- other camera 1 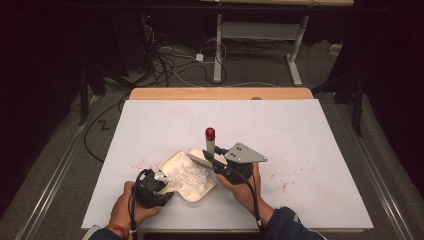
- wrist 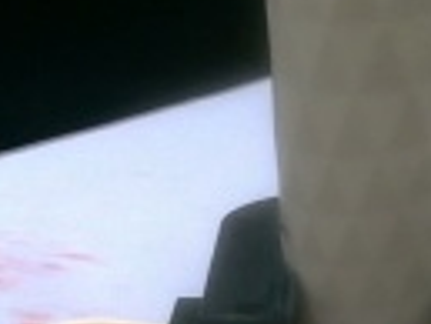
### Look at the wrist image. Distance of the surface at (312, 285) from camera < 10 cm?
yep

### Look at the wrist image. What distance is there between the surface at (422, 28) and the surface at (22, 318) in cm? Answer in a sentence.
The vector from the surface at (422, 28) to the surface at (22, 318) has a length of 26.5 cm.

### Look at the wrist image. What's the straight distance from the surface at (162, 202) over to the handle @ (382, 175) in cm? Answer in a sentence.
The straight-line distance between the surface at (162, 202) and the handle @ (382, 175) is 31.7 cm.

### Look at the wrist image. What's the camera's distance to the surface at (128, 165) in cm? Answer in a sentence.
The distance from the camera to the surface at (128, 165) is 43.0 cm.

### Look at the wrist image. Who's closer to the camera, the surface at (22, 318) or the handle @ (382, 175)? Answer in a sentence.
Of the two, the surface at (22, 318) and the handle @ (382, 175), the one nearest the camera is the handle @ (382, 175).

